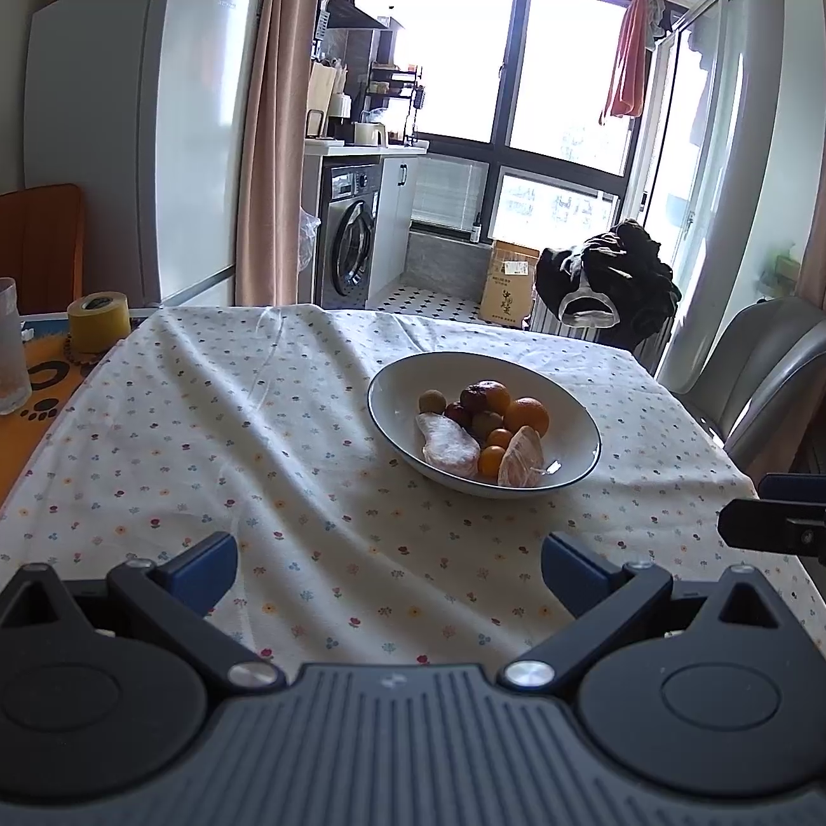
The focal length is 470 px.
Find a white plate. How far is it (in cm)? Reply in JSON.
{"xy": [571, 443], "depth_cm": 40.5}
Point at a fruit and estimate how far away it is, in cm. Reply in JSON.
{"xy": [525, 411], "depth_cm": 39.9}
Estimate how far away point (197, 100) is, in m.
0.82
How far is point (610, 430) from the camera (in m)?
0.47
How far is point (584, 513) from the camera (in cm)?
36.1
